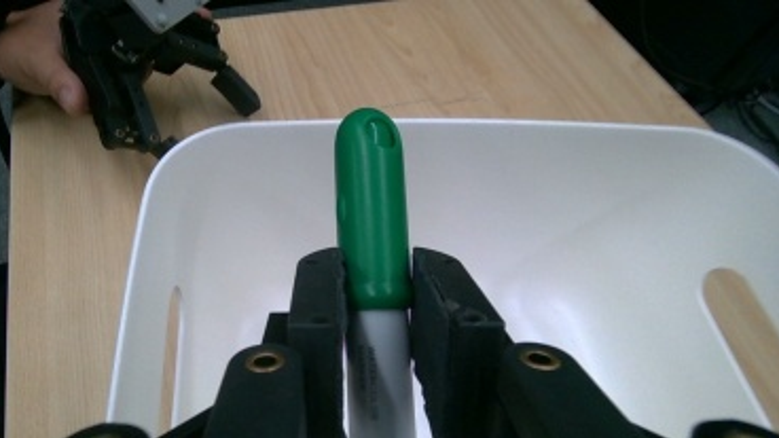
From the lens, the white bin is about 9.4 inches away.
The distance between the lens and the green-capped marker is 4.0 inches.
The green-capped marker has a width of 0.6 inches.
